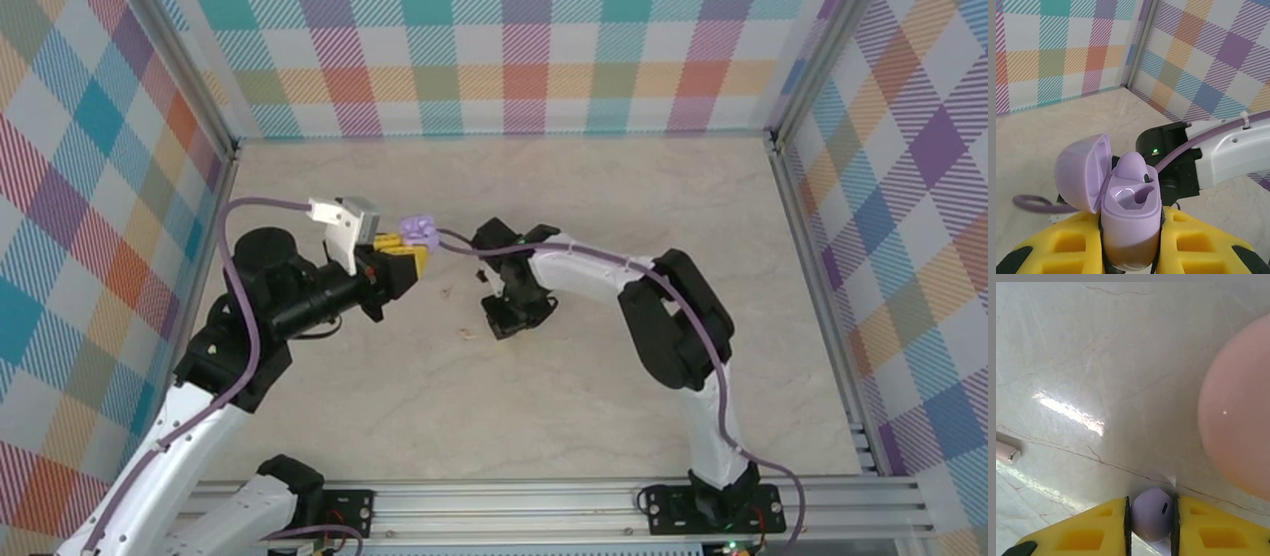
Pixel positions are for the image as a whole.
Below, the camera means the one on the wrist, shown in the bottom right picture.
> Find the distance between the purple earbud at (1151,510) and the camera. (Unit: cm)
8.3 centimeters
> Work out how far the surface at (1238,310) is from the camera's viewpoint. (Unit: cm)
6.4 centimeters
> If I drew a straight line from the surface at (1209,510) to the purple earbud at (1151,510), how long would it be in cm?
1.8 centimeters
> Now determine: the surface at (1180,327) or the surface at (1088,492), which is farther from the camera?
the surface at (1088,492)
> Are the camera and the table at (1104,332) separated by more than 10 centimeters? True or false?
false
